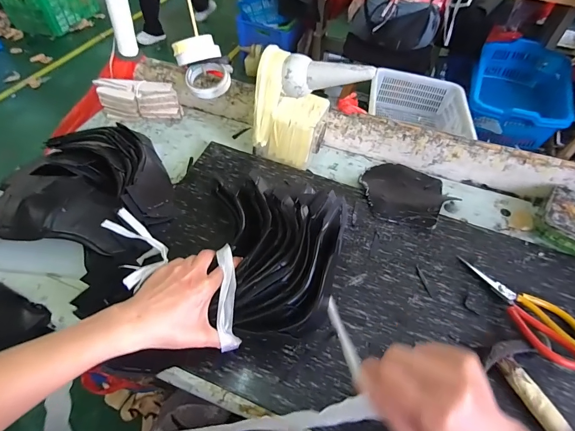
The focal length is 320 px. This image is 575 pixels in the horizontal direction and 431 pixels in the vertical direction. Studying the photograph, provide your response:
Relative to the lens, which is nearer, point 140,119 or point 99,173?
point 99,173

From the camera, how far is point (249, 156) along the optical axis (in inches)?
26.30

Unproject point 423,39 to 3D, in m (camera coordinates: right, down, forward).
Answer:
(0.654, -0.848, 1.543)

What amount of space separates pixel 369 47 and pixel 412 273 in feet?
4.584

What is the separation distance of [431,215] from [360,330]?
9.71 inches

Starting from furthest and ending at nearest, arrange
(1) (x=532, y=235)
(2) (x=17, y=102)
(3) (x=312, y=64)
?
(2) (x=17, y=102) > (1) (x=532, y=235) > (3) (x=312, y=64)

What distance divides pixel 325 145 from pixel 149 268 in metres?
0.488

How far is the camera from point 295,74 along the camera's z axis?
53.9cm

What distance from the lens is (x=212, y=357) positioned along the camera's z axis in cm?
43.5

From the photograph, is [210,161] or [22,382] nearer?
[22,382]

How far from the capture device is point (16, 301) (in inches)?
19.36

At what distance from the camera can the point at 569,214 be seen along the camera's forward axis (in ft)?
1.912

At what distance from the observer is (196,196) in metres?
0.602

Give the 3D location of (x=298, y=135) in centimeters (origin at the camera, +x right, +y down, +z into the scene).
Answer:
(2.0, -14.9, 60.2)

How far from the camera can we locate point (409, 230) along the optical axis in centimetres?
56.9

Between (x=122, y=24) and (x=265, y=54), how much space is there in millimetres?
383

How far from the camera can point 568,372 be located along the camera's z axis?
17.62 inches

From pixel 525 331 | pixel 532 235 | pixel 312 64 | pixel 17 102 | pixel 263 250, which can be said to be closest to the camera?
pixel 263 250

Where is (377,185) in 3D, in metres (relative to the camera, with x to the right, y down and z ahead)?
(0.180, -0.060, 0.640)

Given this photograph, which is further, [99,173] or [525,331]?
[99,173]

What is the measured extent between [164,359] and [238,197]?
0.787ft

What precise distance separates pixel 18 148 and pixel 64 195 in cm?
204.9

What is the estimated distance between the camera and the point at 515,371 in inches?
16.60
